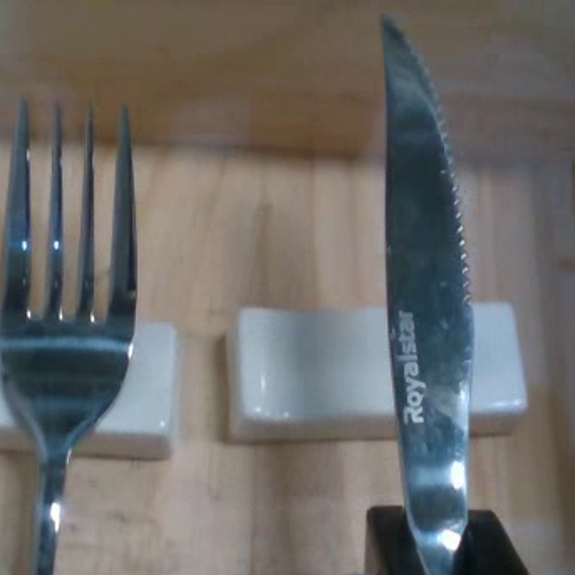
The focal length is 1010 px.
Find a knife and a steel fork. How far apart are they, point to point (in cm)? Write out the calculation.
Knife: pixel (428, 319), depth ≈ 18.0 cm
Steel fork: pixel (64, 361), depth ≈ 23.4 cm
Offset in the image plane ≈ 7.5 cm
Depth offset = 23.4 − 18.0 = 5.4 cm
Distance = √(offset in the image plane² + depth offset²) = √(7.5² + 5.4²) = 9.2 cm
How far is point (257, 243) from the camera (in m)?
0.277
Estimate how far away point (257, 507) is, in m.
0.250
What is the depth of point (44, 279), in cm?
24.8
